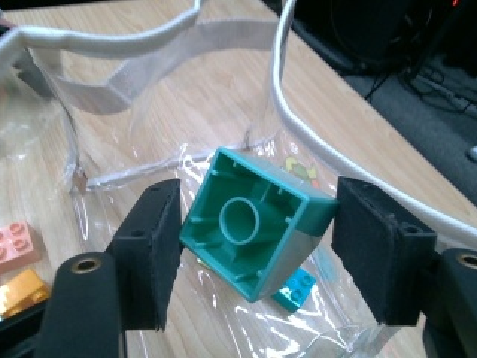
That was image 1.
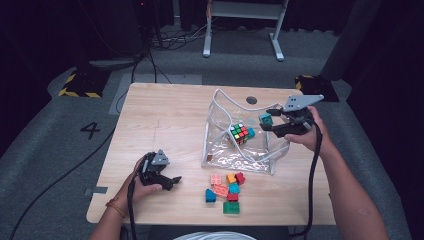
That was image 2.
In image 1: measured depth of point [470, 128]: 1.64 meters
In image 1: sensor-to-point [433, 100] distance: 1.74 meters
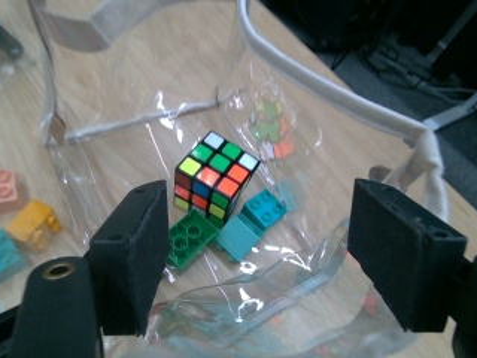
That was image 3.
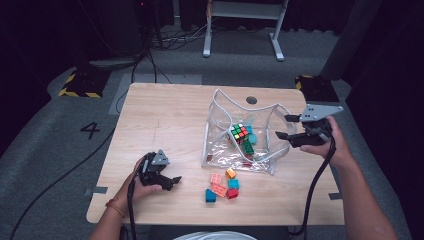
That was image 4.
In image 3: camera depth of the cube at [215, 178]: 0.28 meters
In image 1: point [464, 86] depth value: 1.87 meters
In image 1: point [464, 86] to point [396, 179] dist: 1.91 meters
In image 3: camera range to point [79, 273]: 0.06 meters
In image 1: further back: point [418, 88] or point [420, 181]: point [418, 88]
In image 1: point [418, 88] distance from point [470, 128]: 0.33 meters
